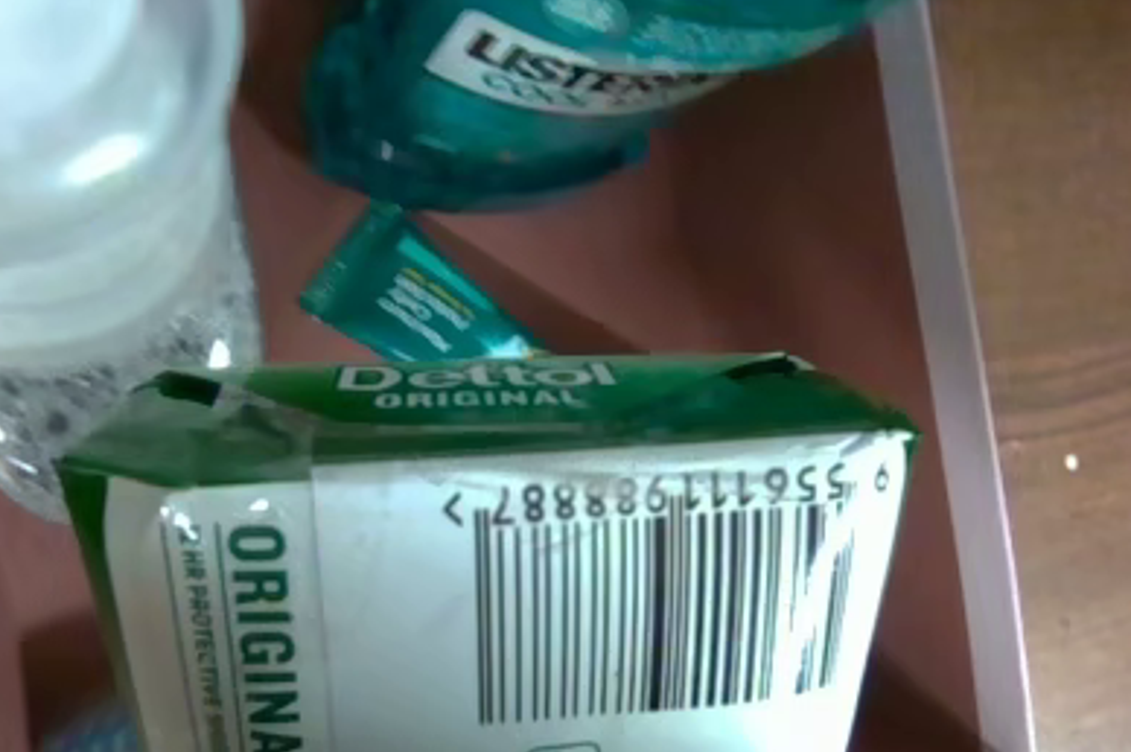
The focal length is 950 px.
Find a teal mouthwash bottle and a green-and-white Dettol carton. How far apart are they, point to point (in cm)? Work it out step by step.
Teal mouthwash bottle: pixel (494, 91), depth ≈ 16.6 cm
Green-and-white Dettol carton: pixel (488, 584), depth ≈ 6.0 cm
Difference in the image plane ≈ 7.9 cm
Depth difference = 16.6 − 6.0 = 10.6 cm
Total distance = √(difference in the image plane² + depth difference²) = √(7.9² + 10.6²) = 13.2 cm
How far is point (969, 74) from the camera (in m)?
0.298
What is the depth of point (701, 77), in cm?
16.1
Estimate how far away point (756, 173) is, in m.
0.233
